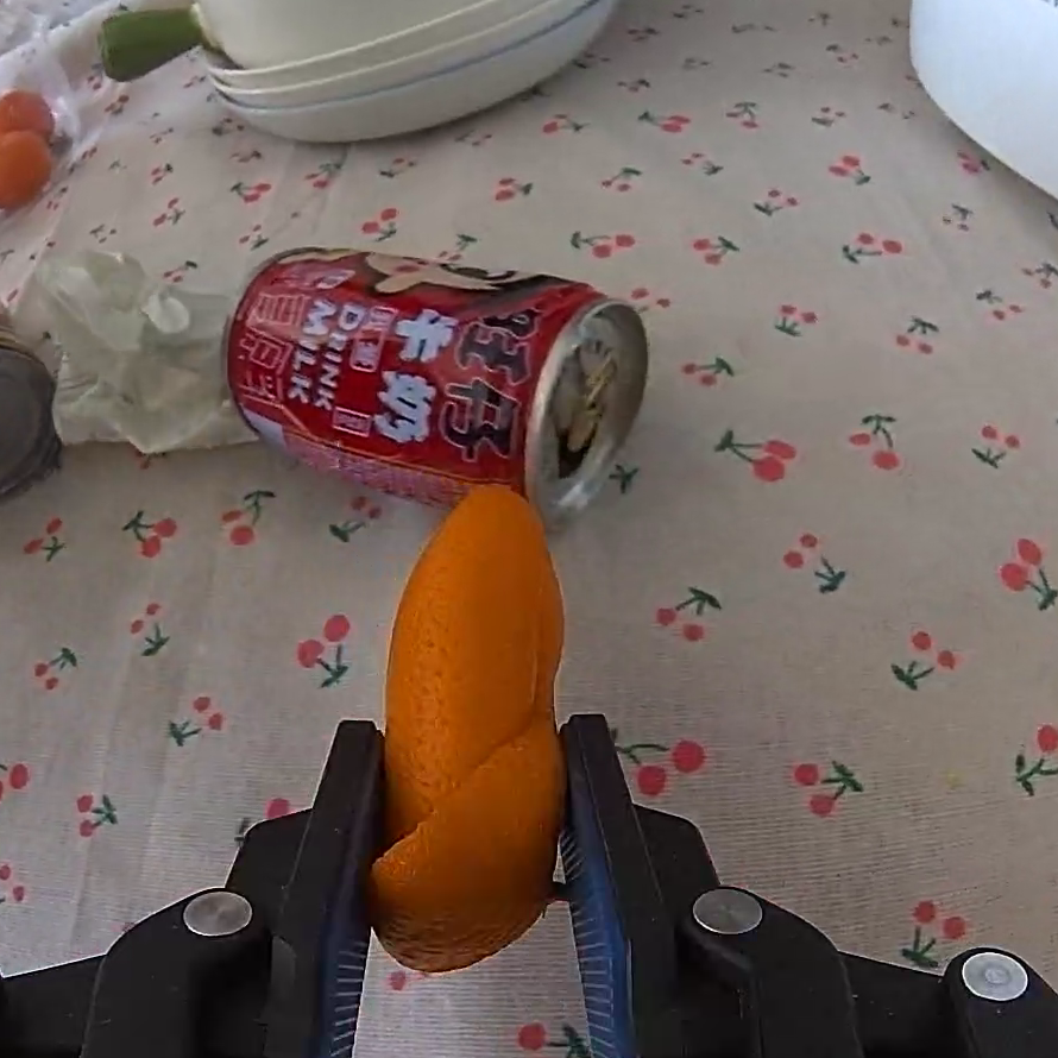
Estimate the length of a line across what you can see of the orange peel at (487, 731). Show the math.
True size ~ 2.3 cm
Edges: (385, 723), (556, 737)
Size in the image = sqrt((556 - 385)**2 + (737 - 723)**2) = 172 px
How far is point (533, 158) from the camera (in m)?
0.260
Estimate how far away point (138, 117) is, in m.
0.354
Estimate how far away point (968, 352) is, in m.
0.181
